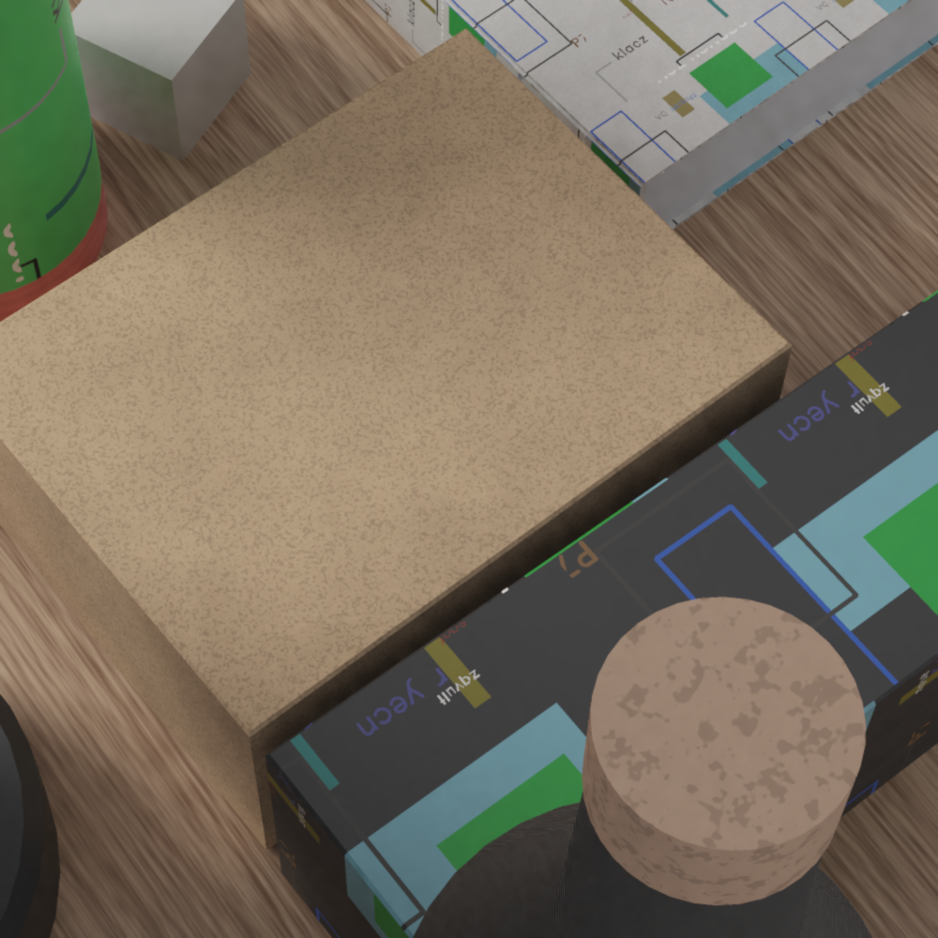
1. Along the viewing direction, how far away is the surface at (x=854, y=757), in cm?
27.2 centimeters
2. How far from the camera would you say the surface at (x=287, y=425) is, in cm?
56.2 centimeters
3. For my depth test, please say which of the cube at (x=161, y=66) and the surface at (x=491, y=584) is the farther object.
the cube at (x=161, y=66)
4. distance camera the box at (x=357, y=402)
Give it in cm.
56.5 centimeters
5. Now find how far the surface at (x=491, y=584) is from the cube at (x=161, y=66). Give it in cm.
18.2 centimeters
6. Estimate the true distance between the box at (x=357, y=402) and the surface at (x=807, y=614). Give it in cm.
11.1 centimeters
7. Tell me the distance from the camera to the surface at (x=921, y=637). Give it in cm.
53.5 centimeters
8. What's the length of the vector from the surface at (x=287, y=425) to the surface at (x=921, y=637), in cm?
14.7 centimeters
